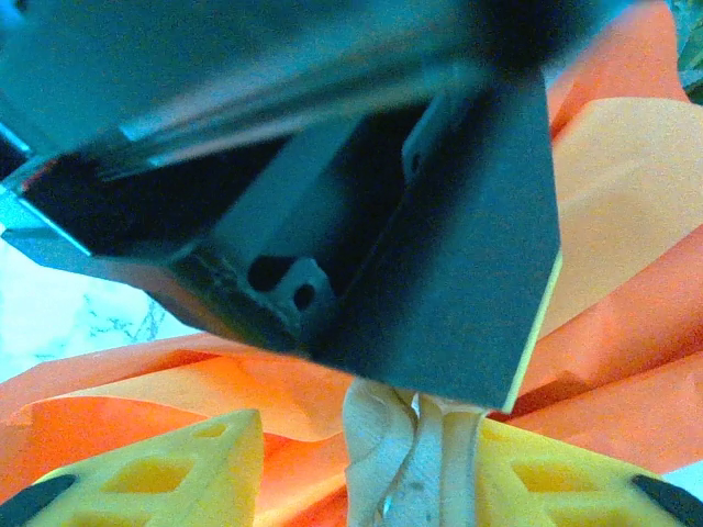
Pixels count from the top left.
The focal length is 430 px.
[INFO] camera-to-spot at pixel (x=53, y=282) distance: 19.7 cm.
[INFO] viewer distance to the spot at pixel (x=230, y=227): 4.7 cm.
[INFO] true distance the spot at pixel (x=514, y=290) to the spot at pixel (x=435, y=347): 1.9 cm.
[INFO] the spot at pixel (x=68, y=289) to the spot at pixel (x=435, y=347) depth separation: 14.2 cm.
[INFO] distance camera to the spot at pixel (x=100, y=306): 19.4 cm.
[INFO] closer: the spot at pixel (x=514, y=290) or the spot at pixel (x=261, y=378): The spot at pixel (x=514, y=290).
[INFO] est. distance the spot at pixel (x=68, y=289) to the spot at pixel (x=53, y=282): 0.8 cm.
